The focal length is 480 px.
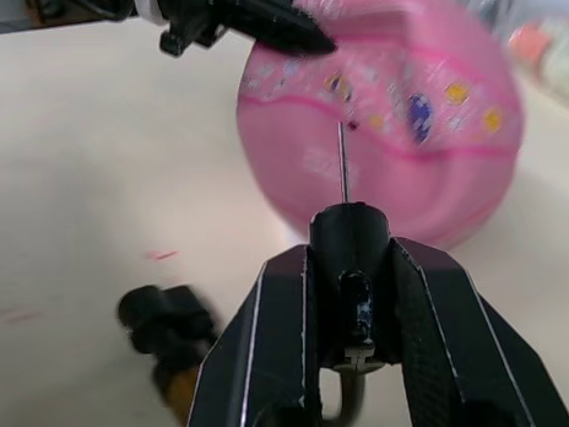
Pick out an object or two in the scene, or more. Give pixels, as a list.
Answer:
- needle [342,162]

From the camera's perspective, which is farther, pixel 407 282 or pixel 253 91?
pixel 253 91

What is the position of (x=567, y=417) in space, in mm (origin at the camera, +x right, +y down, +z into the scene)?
(35, 25, 58)

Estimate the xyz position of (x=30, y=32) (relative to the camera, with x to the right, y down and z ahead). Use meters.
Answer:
(-0.333, -0.237, 0.649)

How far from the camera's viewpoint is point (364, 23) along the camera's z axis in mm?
275

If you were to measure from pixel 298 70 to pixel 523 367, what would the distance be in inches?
10.02

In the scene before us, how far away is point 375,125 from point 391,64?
0.113ft

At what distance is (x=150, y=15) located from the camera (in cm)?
27.8

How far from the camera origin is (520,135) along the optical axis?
248 mm

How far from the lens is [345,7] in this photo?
0.28 metres

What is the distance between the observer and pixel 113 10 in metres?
0.30

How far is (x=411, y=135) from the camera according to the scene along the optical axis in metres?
0.26

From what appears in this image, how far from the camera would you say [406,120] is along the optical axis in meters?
0.26

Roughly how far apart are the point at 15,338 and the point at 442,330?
0.26 metres

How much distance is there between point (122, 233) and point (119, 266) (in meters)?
0.03

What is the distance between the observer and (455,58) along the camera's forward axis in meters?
0.25

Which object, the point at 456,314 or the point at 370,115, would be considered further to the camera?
the point at 370,115
